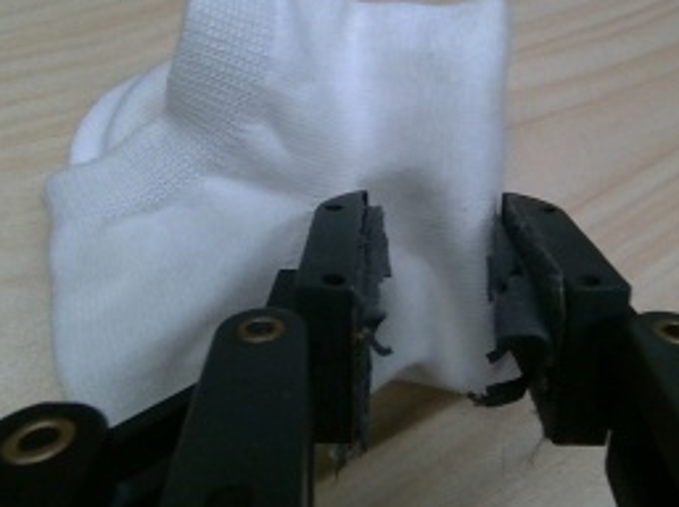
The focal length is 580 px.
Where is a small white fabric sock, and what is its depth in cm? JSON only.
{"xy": [326, 93], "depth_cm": 10.8}
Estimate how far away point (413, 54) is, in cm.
11.3
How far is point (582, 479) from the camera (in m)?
0.10
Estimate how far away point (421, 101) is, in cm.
10.3
